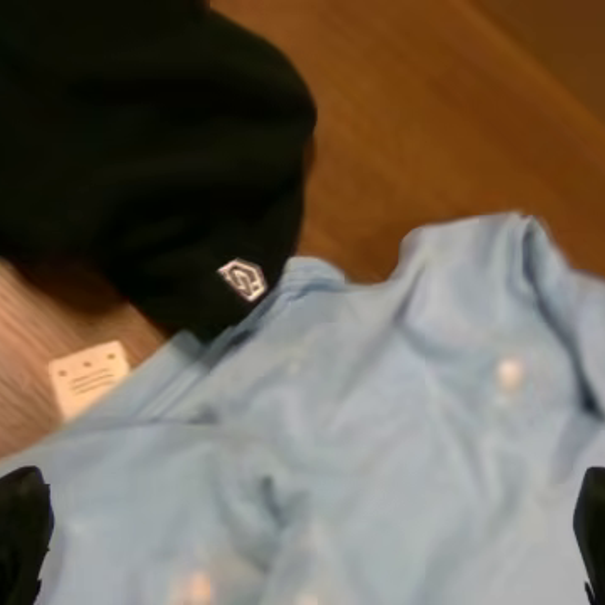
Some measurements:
Hit the black garment at column 39, row 128 sideways toward the nearest side edge of the frame. Which way is that, left or right?
left

Which of the image's two halves, right or left, should you print if you want the part of the black garment at column 39, row 128 in the print?
left

